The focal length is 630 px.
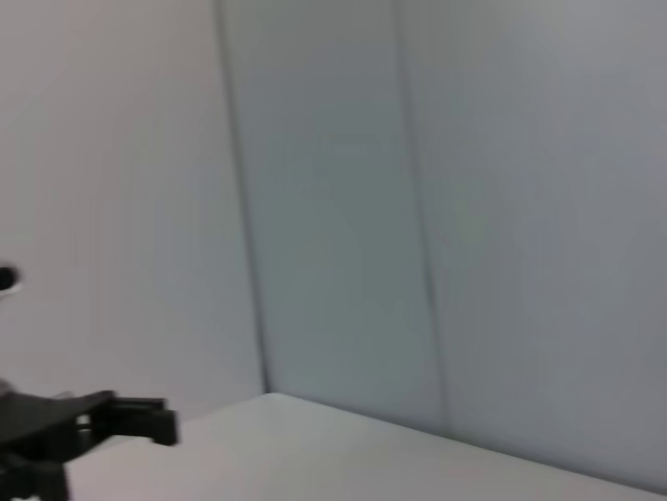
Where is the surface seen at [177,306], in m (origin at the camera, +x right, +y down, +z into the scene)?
(-0.237, 0.079, 0.920)

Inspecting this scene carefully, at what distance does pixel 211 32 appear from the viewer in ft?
3.089

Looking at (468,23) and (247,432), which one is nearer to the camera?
(468,23)

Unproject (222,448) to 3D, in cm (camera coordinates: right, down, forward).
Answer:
(-14.7, 24.5, 79.2)

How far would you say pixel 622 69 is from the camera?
20.17 inches

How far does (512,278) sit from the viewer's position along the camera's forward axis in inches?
24.82

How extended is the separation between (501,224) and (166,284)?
19.79 inches

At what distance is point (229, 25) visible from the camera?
3.073 feet

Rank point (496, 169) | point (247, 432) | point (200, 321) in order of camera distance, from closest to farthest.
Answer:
point (496, 169), point (247, 432), point (200, 321)

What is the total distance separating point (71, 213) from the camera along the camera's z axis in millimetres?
827

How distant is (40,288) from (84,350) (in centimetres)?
10.0

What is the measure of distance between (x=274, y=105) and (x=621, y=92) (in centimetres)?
49.2

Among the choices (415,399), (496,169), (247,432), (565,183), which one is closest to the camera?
(565,183)

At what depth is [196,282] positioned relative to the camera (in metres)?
0.938

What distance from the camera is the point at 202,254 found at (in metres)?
0.942

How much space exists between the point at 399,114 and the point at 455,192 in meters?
0.115

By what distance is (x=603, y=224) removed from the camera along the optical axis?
547 mm

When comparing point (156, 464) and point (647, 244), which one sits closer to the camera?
point (647, 244)

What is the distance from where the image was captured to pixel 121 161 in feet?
2.836

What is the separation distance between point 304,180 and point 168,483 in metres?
0.412

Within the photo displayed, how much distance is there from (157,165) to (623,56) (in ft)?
2.037

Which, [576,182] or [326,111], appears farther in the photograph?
[326,111]

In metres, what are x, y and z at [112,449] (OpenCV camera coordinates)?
(-0.306, 0.264, 0.852)
